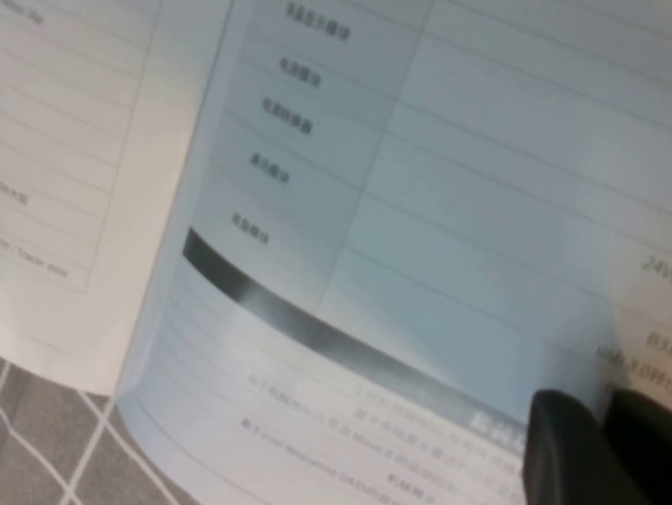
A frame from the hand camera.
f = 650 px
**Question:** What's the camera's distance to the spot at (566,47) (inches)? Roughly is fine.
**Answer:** It's 4 in away.

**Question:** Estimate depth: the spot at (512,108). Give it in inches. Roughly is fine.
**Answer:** 5 in.

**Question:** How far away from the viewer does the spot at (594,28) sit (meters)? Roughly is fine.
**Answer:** 0.11 m from the camera.

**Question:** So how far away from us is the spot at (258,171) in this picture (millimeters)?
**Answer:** The depth is 143 mm.

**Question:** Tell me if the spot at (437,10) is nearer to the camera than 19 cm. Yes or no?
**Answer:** Yes

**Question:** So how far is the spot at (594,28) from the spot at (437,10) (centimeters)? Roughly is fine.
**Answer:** Around 3 cm, point to point.

